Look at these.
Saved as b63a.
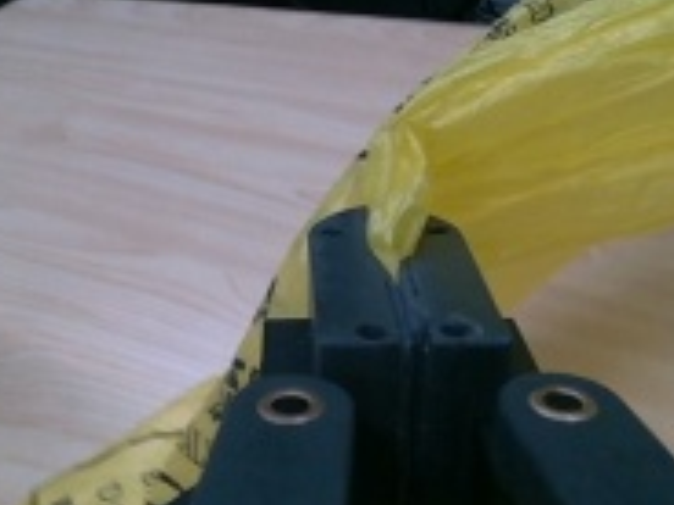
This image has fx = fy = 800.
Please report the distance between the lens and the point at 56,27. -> 61.9 cm
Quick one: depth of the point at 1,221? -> 41.5 cm
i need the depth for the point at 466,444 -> 8.0 cm
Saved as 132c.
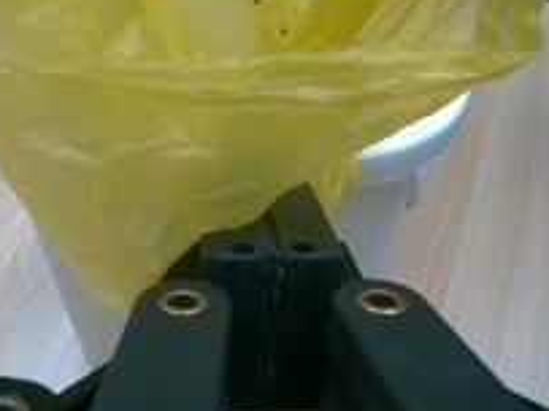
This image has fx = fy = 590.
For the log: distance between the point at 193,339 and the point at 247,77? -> 4.5 cm
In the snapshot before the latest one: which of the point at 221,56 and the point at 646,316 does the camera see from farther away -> the point at 221,56
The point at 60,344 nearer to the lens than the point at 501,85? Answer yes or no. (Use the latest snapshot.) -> yes
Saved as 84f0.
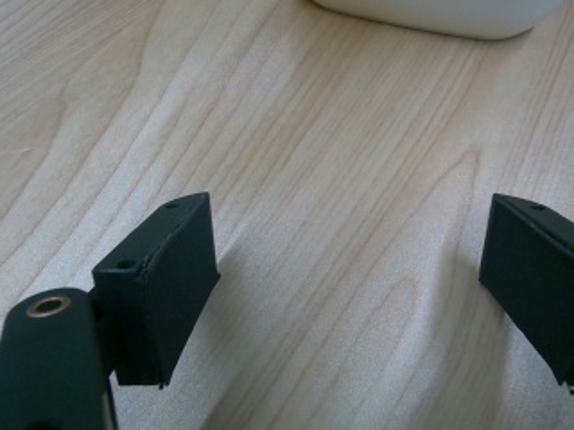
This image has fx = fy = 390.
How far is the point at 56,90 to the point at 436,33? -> 13.8 cm
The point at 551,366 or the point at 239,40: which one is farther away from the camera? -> the point at 239,40
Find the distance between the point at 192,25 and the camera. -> 15.1 cm
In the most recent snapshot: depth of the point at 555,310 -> 6.5 cm
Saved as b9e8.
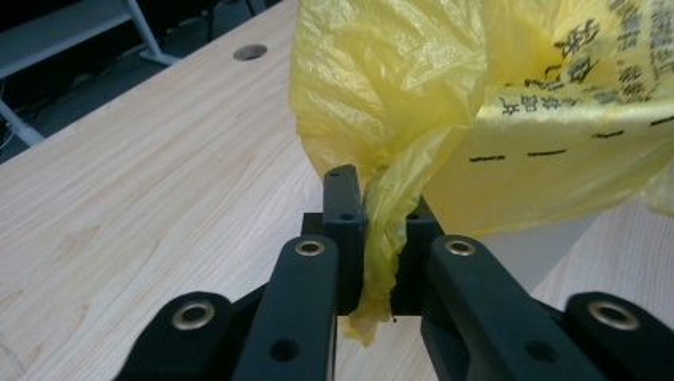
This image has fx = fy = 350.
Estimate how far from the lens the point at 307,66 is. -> 11.5 cm
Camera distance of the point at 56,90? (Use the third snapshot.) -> 14.0 cm
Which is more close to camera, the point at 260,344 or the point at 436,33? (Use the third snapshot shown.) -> the point at 260,344
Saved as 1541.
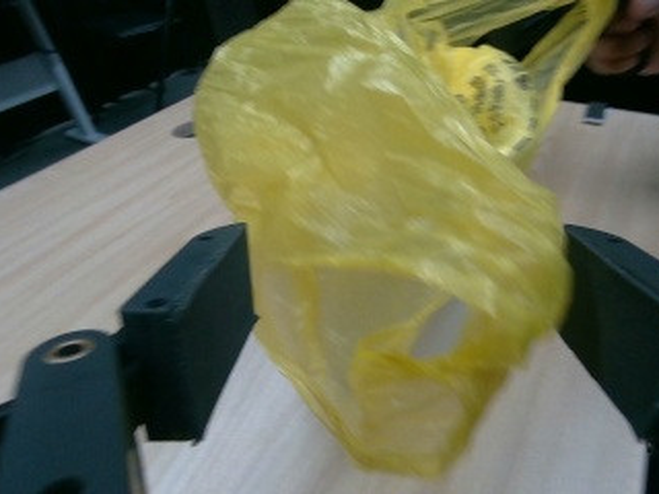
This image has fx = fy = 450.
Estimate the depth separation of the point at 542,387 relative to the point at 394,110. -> 14.2 cm
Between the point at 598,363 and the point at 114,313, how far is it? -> 32.8 cm
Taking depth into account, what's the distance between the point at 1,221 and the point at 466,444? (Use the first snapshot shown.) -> 38.7 cm
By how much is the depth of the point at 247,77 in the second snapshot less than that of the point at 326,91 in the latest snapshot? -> 2.0 cm
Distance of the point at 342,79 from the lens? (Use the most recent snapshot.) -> 11.4 cm
